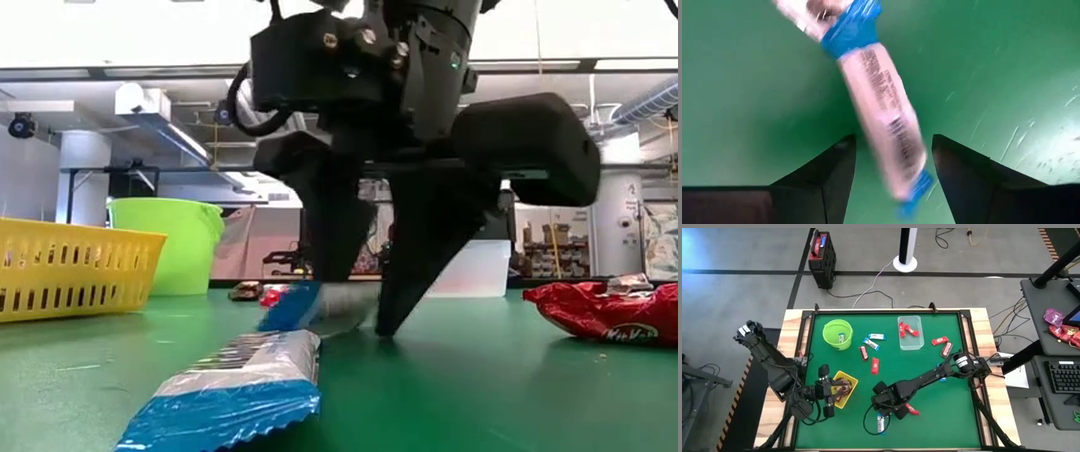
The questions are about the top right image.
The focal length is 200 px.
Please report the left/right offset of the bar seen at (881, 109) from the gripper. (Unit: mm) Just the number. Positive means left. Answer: +10
